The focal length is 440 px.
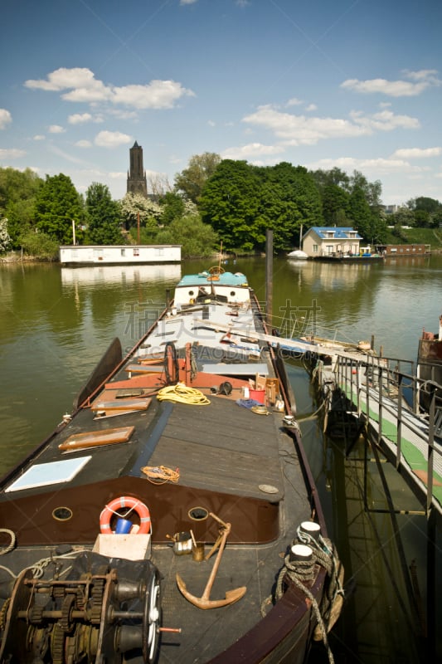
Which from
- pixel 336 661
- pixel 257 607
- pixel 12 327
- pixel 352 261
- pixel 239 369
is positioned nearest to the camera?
pixel 257 607

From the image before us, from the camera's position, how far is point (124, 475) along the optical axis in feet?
21.4

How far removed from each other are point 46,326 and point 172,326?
15002 millimetres

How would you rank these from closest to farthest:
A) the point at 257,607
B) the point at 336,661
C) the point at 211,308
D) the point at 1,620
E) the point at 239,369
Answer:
1. the point at 1,620
2. the point at 257,607
3. the point at 336,661
4. the point at 239,369
5. the point at 211,308

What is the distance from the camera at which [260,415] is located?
32.6 ft

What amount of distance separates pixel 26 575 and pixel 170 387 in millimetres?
4983

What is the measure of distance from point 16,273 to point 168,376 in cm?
5347

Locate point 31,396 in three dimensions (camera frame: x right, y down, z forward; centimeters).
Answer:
(-811, 274, 1872)

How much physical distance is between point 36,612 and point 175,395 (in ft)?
16.8

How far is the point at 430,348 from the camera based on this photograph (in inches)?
723

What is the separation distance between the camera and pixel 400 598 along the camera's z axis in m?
9.20

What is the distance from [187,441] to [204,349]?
23.2 feet

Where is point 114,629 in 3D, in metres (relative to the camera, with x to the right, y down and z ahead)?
(-1.16, 3.24, 4.78)

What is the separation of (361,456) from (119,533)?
10475mm

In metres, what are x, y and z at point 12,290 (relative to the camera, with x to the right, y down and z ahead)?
(-20.93, -4.21, 44.09)

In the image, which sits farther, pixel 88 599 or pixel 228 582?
pixel 228 582

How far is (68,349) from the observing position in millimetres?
25203

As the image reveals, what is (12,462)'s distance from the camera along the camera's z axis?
13781 mm

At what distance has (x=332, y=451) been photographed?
15234 millimetres

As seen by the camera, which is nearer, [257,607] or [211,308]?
[257,607]

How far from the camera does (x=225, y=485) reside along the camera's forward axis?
6.79m

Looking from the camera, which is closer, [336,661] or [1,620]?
[1,620]

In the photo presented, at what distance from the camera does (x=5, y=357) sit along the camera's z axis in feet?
78.0
